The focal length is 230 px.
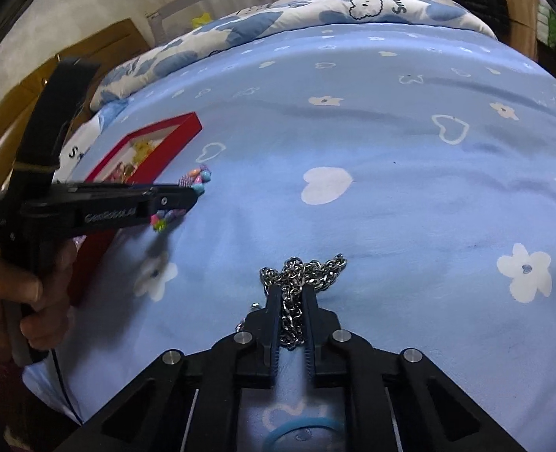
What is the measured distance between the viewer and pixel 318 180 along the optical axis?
16.6cm

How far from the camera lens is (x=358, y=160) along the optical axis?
0.168 m

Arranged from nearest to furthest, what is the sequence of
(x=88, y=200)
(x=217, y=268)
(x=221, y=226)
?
1. (x=88, y=200)
2. (x=217, y=268)
3. (x=221, y=226)

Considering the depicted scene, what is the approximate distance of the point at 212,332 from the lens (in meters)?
0.118

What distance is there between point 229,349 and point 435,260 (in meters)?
0.109

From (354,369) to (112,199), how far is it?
148 mm

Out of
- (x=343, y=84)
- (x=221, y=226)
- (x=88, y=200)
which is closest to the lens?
(x=88, y=200)

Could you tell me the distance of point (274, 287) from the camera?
0.383 feet

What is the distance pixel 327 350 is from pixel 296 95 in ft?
0.964

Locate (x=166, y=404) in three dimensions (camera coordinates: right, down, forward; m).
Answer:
(-0.032, 0.050, 0.046)

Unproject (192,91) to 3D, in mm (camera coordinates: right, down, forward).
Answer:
(-199, -308, 449)

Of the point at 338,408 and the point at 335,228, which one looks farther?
the point at 335,228

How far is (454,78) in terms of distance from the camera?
224 mm

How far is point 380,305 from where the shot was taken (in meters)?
0.102

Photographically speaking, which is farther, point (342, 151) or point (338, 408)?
point (342, 151)

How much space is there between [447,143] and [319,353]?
0.192 meters

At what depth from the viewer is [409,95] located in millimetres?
215

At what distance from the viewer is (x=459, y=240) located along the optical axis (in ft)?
0.343

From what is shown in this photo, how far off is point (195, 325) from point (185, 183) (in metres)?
0.133

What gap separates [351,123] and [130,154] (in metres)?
0.376

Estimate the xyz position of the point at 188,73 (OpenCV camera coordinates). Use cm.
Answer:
(-31.0, -51.6, 62.9)

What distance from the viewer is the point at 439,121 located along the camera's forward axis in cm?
17.2

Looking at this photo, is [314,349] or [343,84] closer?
[314,349]
